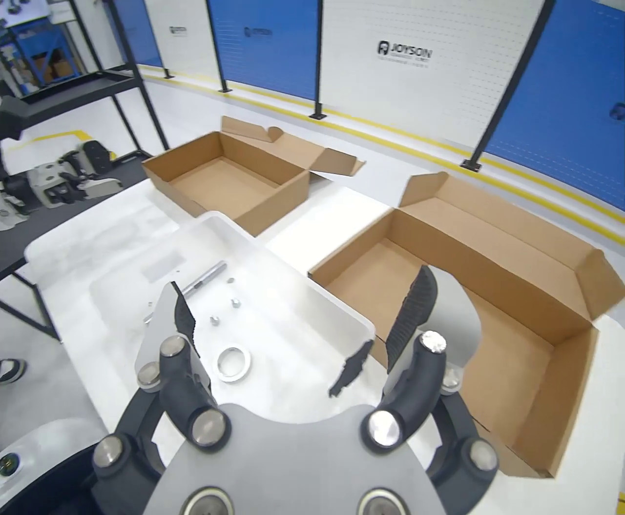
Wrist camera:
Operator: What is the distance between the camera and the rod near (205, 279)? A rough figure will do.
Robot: 0.4 meters
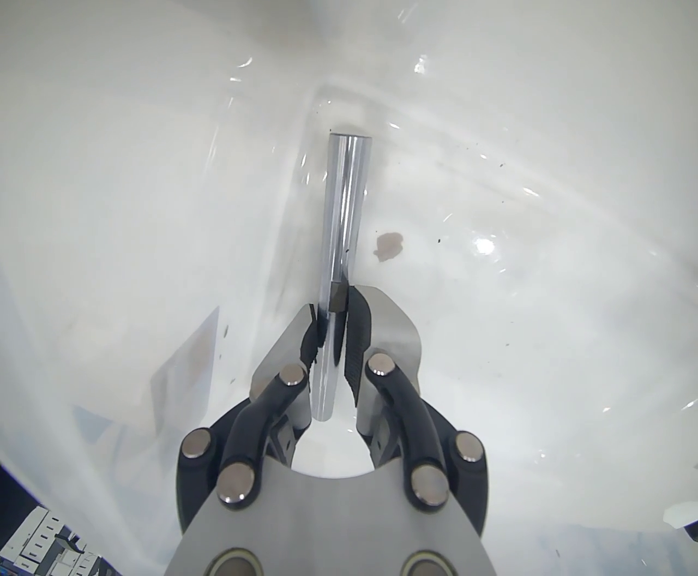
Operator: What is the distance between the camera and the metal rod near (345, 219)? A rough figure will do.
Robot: 0.1 meters
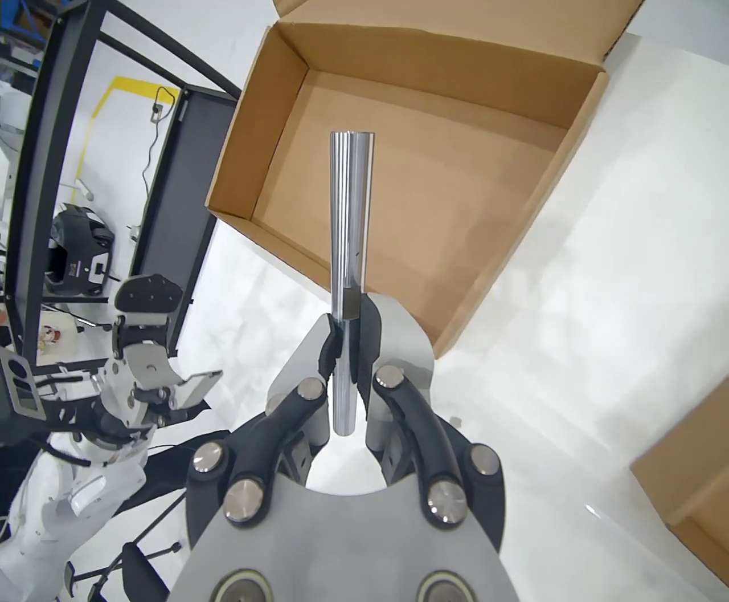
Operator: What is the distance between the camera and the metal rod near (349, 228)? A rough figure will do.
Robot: 0.1 meters
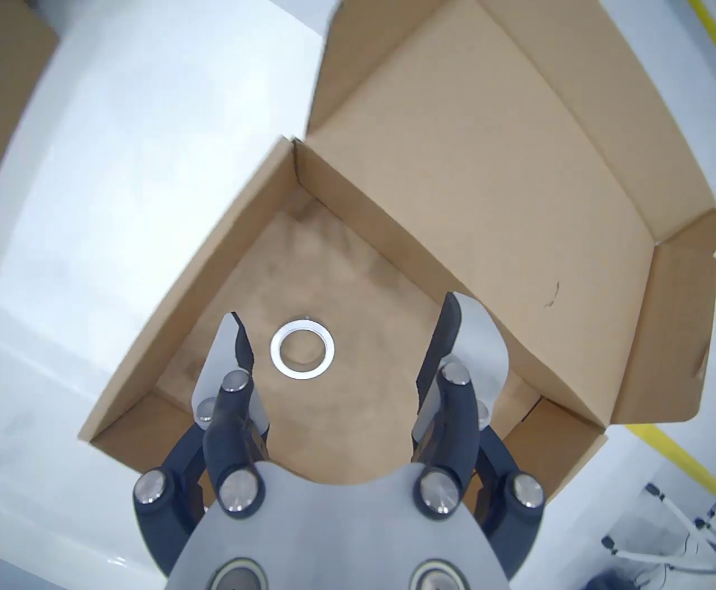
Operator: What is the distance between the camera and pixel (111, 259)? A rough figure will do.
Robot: 0.2 meters
